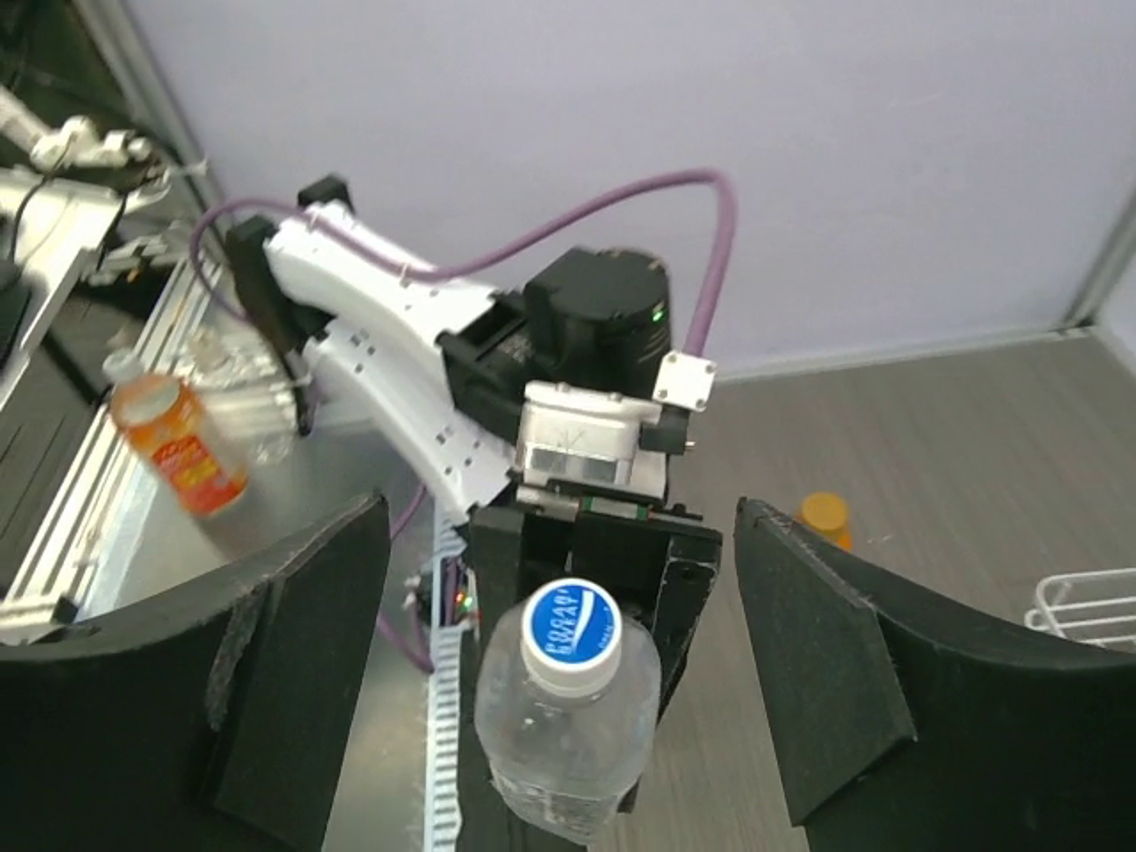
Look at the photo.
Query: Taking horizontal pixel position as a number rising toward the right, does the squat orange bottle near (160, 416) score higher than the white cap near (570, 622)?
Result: No.
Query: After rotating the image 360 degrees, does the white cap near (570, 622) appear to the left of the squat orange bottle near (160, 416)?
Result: No.
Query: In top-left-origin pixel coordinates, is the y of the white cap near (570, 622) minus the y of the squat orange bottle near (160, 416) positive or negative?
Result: Positive.
